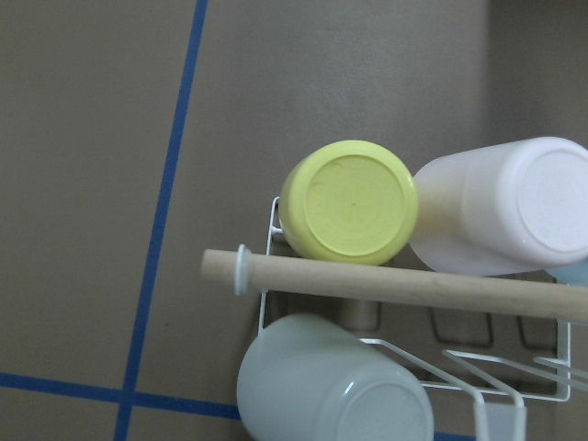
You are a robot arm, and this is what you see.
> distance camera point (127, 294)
Around 0.335 m.
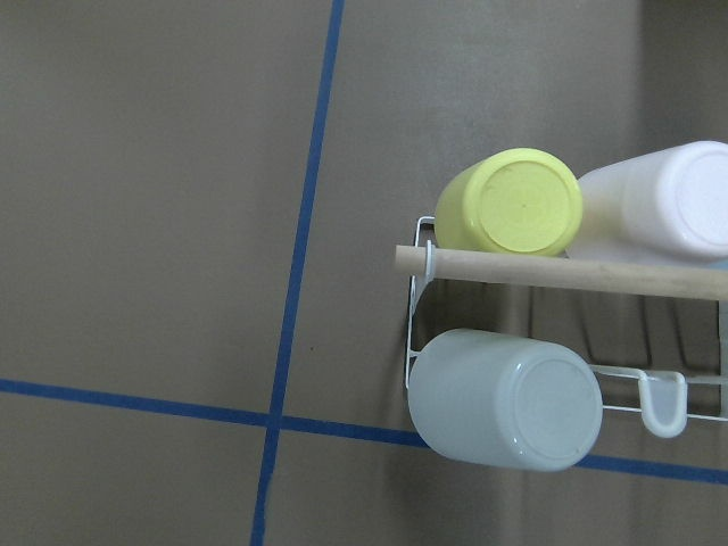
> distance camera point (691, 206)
Around 0.243 m.
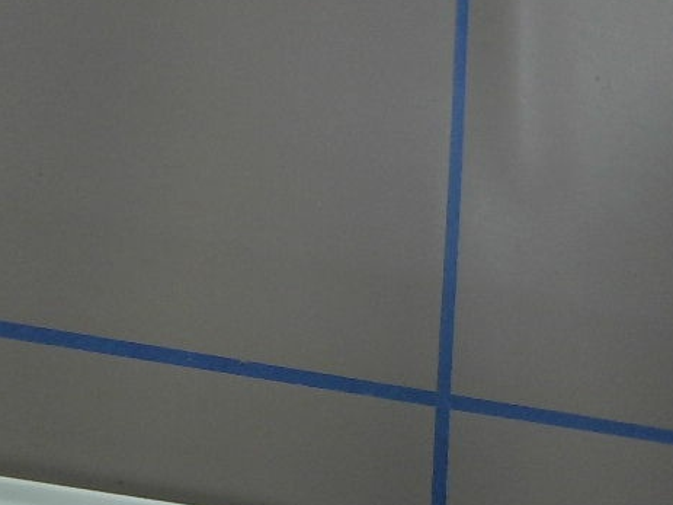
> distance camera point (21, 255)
Around 0.405 m.
